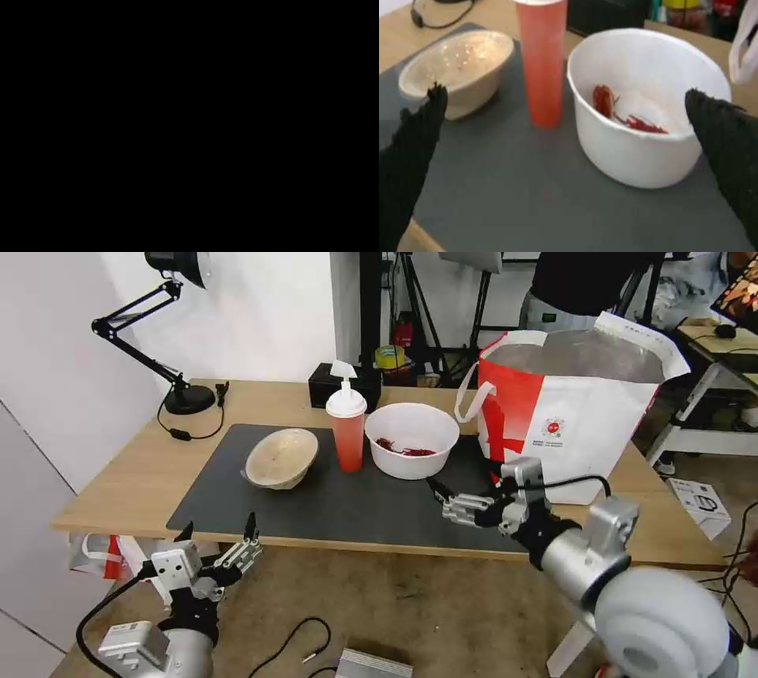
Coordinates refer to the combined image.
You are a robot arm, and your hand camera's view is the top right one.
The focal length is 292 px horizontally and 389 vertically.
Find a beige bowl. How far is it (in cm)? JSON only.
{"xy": [456, 68], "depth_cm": 57.8}
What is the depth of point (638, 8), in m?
0.695
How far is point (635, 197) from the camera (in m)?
0.406
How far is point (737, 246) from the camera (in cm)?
35.4
